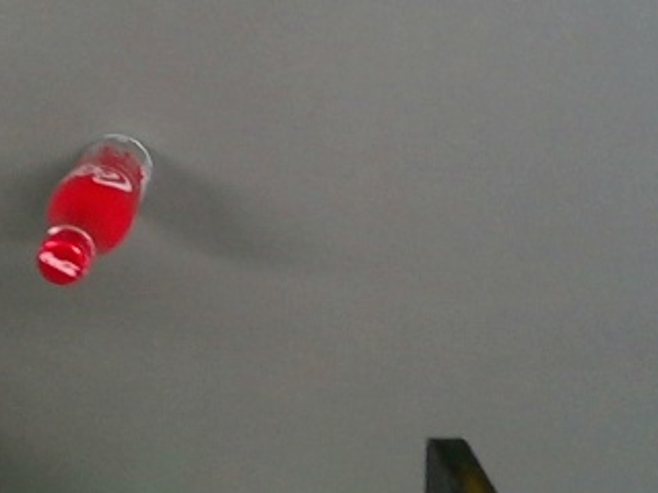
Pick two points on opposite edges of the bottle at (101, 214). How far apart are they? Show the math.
True size ≈ 5.1 cm
Edges: (55, 192), (128, 228)
Apparent size = √((128 - 55)² + (228 - 192)²) = 81 px
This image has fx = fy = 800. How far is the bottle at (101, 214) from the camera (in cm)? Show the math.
Distance = focal length × true size / apparent size = 800 × 5.1 / 81 = 50.4 cm
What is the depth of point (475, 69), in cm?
59.0
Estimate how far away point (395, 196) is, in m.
0.62
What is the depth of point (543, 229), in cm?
62.6
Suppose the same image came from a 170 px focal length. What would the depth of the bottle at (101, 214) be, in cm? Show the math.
Distance = focal length × true size / apparent size = 170 × 5.1 / 81 = 10.7 cm
